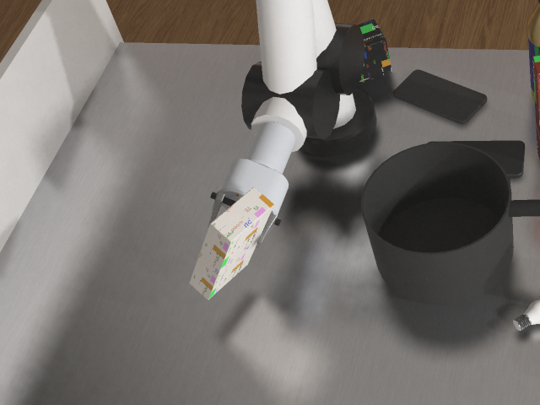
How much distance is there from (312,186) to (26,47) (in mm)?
527

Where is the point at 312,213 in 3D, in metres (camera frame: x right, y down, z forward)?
(0.065, 0.017, 1.535)

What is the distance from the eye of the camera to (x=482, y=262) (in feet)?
4.327

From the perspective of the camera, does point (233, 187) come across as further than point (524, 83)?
No

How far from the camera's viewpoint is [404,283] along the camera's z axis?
53.66 inches

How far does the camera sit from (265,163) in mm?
1409

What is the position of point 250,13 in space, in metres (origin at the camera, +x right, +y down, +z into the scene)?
(-0.068, -0.649, 3.478)

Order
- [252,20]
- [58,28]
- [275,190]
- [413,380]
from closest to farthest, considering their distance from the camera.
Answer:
[413,380]
[275,190]
[58,28]
[252,20]

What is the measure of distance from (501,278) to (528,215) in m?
0.114

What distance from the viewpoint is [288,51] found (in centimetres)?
142.1

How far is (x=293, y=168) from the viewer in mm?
1609

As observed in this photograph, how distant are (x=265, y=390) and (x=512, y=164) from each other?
19.71 inches

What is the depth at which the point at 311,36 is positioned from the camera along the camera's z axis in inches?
56.30

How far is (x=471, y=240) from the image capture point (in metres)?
1.427

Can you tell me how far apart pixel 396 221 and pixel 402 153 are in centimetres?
11.5

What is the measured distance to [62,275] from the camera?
156.8 cm

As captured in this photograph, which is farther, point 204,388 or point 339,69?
point 339,69
